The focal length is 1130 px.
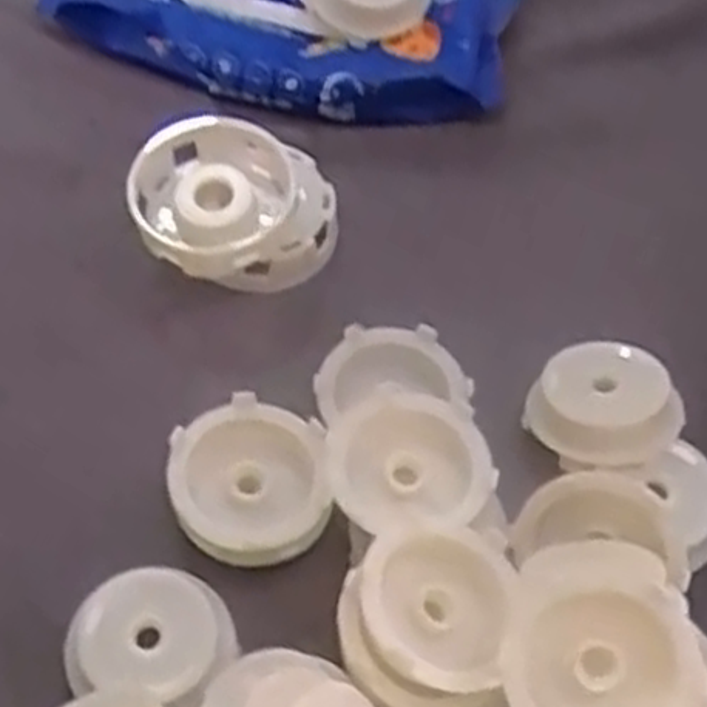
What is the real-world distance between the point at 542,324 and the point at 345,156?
4.39 inches

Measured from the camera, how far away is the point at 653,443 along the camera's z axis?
0.403 metres

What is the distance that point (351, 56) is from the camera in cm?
48.2

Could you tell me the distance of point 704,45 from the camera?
532 millimetres

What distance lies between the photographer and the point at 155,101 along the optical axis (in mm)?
496

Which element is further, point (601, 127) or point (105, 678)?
point (601, 127)

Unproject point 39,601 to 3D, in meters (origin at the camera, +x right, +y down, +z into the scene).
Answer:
(-0.107, 0.084, 0.380)

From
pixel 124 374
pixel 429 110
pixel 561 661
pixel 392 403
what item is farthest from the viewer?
pixel 429 110

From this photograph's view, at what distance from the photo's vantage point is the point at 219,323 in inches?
17.54

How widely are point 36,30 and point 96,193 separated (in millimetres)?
92

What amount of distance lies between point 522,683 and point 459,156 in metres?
0.251

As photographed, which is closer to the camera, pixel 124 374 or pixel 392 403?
pixel 392 403

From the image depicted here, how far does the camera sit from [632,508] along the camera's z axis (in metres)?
0.372

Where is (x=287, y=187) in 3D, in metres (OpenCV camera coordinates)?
(-0.026, -0.065, 0.444)

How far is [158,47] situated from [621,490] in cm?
27.8

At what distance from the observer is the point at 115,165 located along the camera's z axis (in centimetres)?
48.2

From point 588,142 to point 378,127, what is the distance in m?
0.091

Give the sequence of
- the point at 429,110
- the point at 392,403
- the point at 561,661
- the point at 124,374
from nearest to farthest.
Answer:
the point at 561,661 → the point at 392,403 → the point at 124,374 → the point at 429,110

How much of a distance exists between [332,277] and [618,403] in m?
0.124

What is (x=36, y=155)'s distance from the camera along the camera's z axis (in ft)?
1.588

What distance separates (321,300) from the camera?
45.0 centimetres

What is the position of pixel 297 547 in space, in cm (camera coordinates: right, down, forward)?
(-1.9, 6.4, 37.3)
